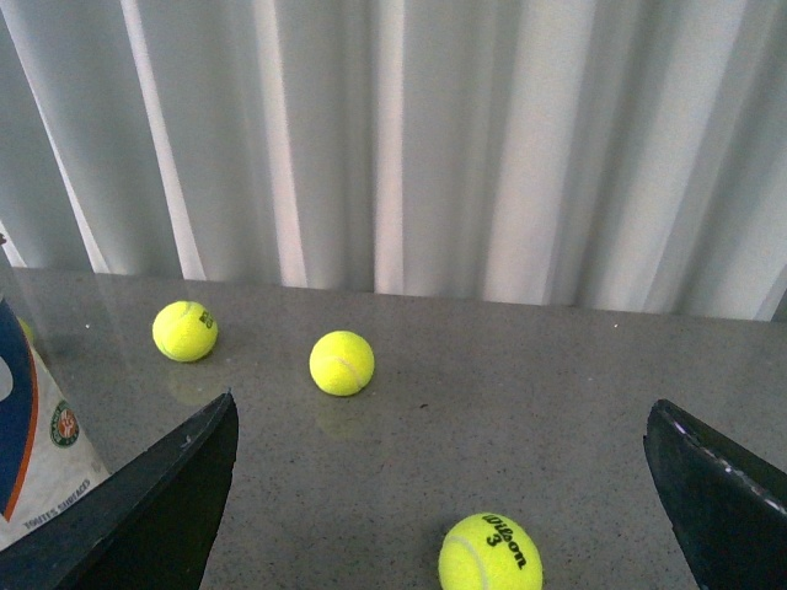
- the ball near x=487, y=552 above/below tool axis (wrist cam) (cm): 21.6 down
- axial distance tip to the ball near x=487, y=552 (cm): 10.7
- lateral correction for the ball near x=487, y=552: right
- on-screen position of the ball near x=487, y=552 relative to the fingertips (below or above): below
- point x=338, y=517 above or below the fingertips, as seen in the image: below
